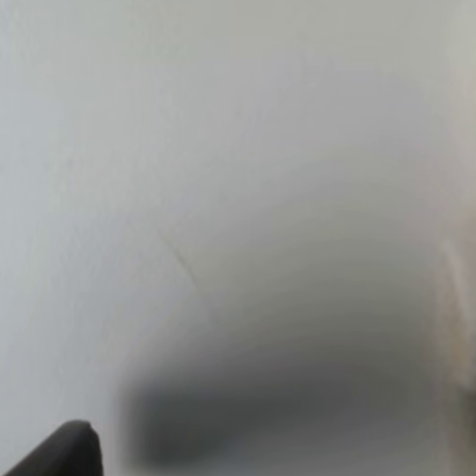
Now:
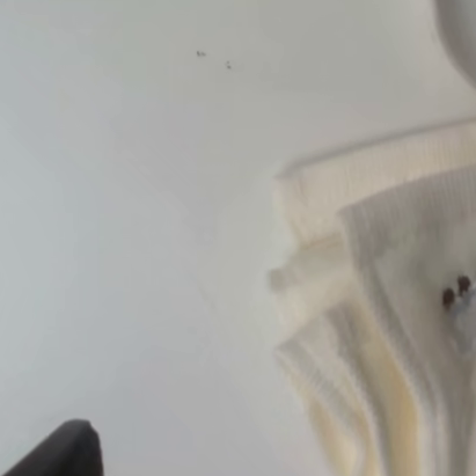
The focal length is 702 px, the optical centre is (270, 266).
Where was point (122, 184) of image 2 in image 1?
[38, 39]
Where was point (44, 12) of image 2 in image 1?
out of view
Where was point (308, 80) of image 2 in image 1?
out of view
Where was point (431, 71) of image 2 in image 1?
out of view
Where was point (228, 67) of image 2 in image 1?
out of view
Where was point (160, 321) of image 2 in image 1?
[99, 331]
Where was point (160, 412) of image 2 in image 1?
out of view
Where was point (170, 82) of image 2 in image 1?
out of view
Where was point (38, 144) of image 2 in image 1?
out of view
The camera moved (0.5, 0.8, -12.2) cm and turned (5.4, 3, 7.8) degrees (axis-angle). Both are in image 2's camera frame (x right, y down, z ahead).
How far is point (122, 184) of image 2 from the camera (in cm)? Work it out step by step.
In image 1: (38, 39)
Lens distortion: small
Corrected for the turn = (38, 39) rotated by (-5.4, -3, -7.8) degrees = (-22, 142)
Disparity in x = -22 - 122 = -144 px
Pixels from centre = -22 - 270 = -292 px
Depth = (focal length * move right - pixels from centre * move ahead) / disparity = (702 * 0.5 - (-292) * (-12.2)) / (-144) = (351 - 3562.4) / (-144) = -3211.4 / (-144) = 22.3 cm
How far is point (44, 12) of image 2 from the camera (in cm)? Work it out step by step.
In image 1: out of view, so can't triangulate
Depth by eye: about 21.4 cm
